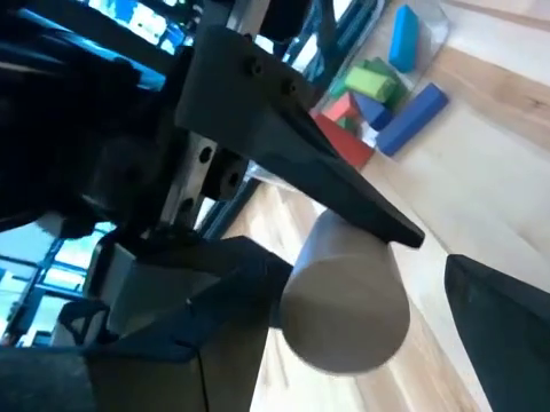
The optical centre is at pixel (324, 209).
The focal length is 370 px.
1. Starting at the gripper's fingertips, how far do you go along each camera axis (x right, y down, z forward) to get to the plain wooden cylinder? Answer in centimeters as x, y, z.
[-0.5, 0.3, -2.7]
